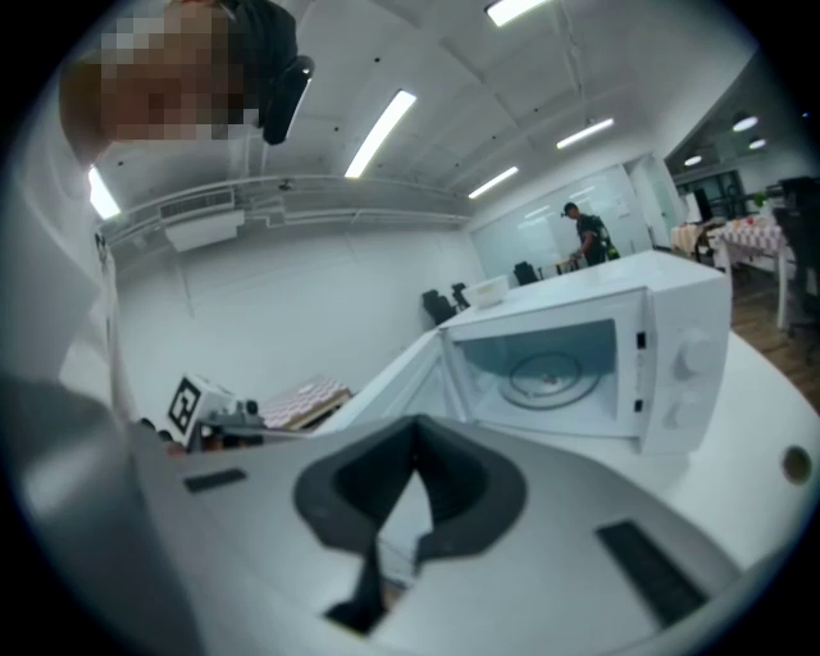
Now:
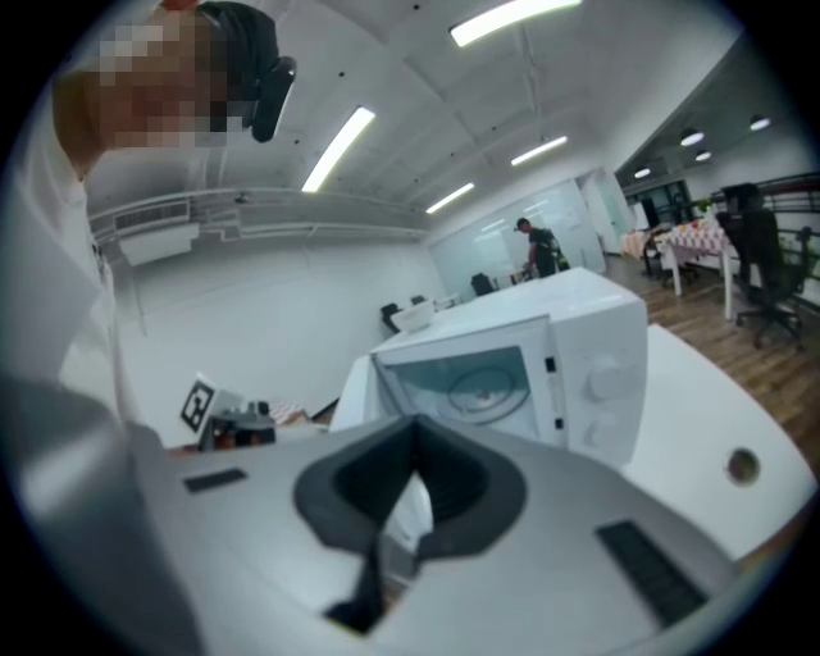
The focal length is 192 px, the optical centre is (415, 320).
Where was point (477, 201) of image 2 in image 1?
[520, 187]
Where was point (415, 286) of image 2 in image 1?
[457, 273]
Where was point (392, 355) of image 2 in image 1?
[465, 330]
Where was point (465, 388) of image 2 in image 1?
[528, 373]
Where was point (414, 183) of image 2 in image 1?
[455, 168]
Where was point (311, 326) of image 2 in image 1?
[354, 309]
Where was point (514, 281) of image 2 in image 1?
[559, 271]
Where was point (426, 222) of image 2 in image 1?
[468, 208]
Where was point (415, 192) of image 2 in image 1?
[457, 177]
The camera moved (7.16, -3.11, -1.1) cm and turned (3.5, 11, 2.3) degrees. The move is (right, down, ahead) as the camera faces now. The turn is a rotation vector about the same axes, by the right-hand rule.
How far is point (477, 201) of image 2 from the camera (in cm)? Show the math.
Match in image 1: (520, 187)
Lens distortion: too large to triangulate
Estimated depth ≈ 464.8 cm
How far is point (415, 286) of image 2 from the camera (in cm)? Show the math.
Match in image 1: (457, 273)
Lens distortion: small
With the camera's turn undone = (457, 273) rotated by (-3.5, -11, -2.3) degrees = (418, 285)
Disparity in x = 418 - 415 = 3 px, too small to triangulate
Estimated depth ≈ 508.3 cm
